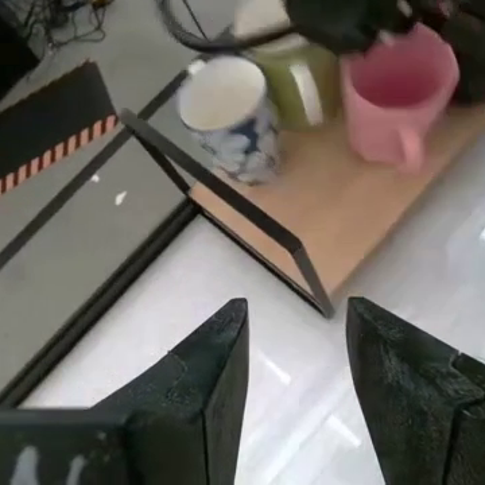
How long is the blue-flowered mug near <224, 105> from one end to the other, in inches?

approximately 4.6 inches

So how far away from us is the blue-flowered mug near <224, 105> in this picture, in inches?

approximately 14.9 inches

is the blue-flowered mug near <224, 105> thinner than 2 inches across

no

